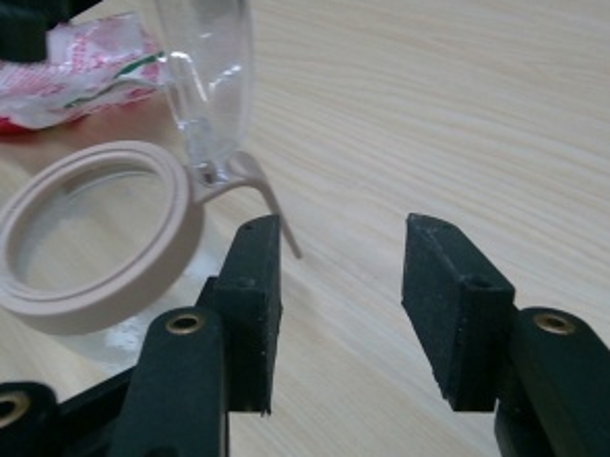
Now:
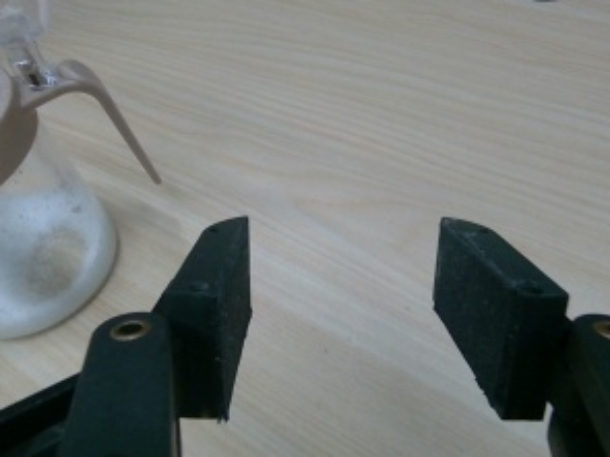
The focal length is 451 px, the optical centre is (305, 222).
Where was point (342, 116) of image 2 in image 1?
[485, 188]
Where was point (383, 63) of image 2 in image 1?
[532, 126]
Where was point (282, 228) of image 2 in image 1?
hidden
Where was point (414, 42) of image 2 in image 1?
[568, 103]
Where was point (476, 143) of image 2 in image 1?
out of view
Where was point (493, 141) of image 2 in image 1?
out of view
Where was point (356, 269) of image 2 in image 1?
hidden
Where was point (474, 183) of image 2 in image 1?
out of view
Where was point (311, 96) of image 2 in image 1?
[451, 161]
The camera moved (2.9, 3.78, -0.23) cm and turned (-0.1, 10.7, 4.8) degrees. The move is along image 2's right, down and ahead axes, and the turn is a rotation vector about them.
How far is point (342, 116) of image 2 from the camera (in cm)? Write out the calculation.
Match in image 1: (485, 188)
Lens distortion: small
Without the rotation = (485, 188) rotated by (0.1, -10.7, -4.8) degrees = (390, 178)
Disparity in y = 178 - 116 = 62 px
Pixels from centre = 178 - 222 = -44 px
Depth = (focal length * move down - pixels from centre * move ahead) / disparity = (451 * 3.78 - (-44) * (-0.23)) / 62 = (1704.78 - 10.12) / 62 = 1694.66 / 62 = 27.3 cm
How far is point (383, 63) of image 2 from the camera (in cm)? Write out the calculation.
Match in image 1: (532, 126)
Lens distortion: small
Without the rotation = (532, 126) rotated by (0.1, -10.7, -4.8) degrees = (427, 118)
Disparity in y = 118 - 63 = 55 px
Pixels from centre = 118 - 222 = -104 px
Depth = (focal length * move down - pixels from centre * move ahead) / disparity = (451 * 3.78 - (-104) * (-0.23)) / 55 = (1704.78 - 23.92) / 55 = 1680.86 / 55 = 30.6 cm
